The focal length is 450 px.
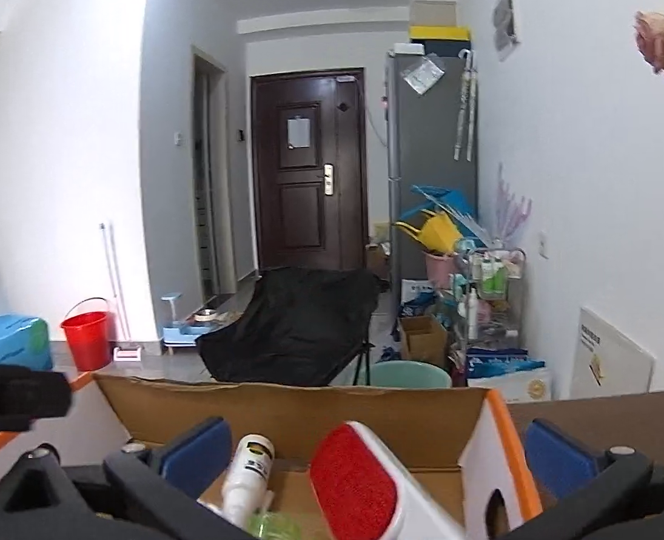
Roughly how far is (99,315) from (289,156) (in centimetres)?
260.3

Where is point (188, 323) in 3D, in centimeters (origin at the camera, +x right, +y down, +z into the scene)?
(-91.6, 32.0, 275.7)

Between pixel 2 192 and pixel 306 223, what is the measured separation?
2.941 m

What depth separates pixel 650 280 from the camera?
0.831m

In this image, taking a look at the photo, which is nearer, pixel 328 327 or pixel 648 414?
pixel 648 414

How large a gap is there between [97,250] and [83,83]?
1064 millimetres

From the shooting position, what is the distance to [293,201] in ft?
15.038

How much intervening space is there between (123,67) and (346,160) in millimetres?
2565

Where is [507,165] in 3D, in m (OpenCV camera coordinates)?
(0.826, -0.513, 2.010)

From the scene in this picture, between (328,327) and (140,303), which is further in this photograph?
(140,303)

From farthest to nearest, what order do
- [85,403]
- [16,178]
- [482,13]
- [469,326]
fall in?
[16,178] > [482,13] > [469,326] > [85,403]

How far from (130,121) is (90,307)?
117.7 centimetres

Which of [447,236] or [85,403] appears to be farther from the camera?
[447,236]

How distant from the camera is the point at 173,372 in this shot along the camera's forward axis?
2.373 m

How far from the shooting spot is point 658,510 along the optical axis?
0.064 meters

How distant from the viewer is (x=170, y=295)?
107.97 inches

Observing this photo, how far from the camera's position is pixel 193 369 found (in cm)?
241.4

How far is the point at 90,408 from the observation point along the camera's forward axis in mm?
322

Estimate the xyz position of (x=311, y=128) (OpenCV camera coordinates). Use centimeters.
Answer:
(-22.8, -142.9, 443.3)

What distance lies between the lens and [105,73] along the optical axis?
7.628 ft

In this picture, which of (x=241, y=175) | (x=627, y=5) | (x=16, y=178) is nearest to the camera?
(x=627, y=5)

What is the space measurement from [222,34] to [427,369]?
344.9cm

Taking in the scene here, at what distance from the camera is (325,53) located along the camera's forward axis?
4206mm
